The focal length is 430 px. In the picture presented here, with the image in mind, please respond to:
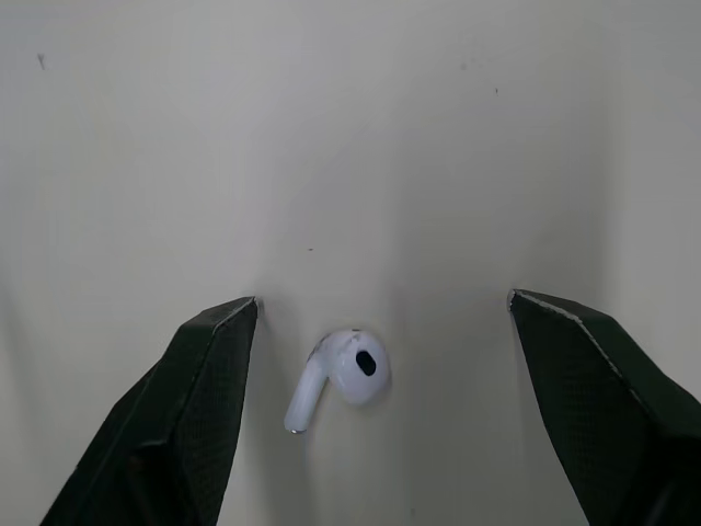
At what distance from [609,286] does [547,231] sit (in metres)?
0.020

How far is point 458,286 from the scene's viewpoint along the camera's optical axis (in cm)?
9.9

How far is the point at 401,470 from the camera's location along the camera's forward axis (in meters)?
0.105

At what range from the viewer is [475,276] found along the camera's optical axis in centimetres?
9.9

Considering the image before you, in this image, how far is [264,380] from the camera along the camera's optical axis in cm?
10.4

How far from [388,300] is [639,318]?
5.9 cm

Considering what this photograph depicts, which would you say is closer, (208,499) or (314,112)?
(208,499)

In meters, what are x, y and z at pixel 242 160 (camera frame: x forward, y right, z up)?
(0.097, -0.025, 0.024)

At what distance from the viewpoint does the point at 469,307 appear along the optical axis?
100mm

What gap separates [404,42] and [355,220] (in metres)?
0.040

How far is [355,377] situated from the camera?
3.88 inches

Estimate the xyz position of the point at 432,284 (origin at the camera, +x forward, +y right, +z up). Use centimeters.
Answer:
(9.9, 1.9, -0.5)

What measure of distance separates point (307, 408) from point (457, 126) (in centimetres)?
7.3

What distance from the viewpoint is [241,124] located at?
0.314ft

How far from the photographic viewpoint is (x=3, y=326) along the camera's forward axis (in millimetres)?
108

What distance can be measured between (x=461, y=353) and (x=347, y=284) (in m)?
0.031

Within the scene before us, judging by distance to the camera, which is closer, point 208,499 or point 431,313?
point 208,499

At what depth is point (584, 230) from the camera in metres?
0.097

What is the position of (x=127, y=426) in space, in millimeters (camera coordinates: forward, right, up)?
(60, -32, -23)

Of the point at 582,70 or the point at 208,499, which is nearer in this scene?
the point at 208,499

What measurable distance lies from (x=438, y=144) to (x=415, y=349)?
0.155 ft
